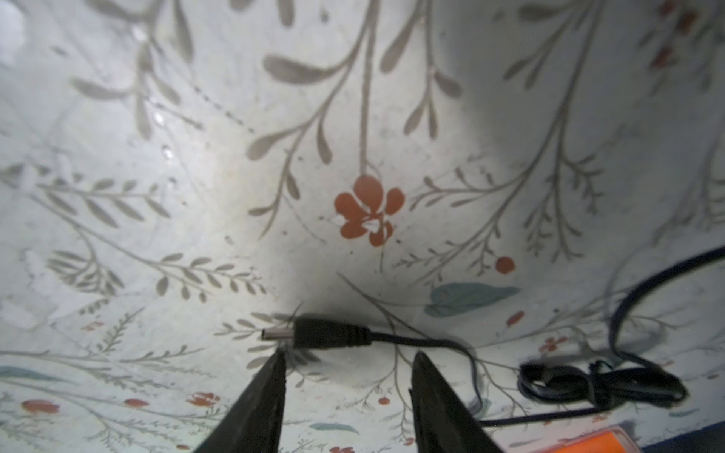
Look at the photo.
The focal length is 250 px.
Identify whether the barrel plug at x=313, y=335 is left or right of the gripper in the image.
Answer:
From what I can see, left.
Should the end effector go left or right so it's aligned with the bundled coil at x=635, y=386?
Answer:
My answer: right.
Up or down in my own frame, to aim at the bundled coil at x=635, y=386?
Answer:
Down.
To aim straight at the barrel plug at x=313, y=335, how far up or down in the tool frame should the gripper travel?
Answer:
Estimate: 1.8 cm up.
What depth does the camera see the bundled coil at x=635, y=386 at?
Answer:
Looks like 10.7 cm.
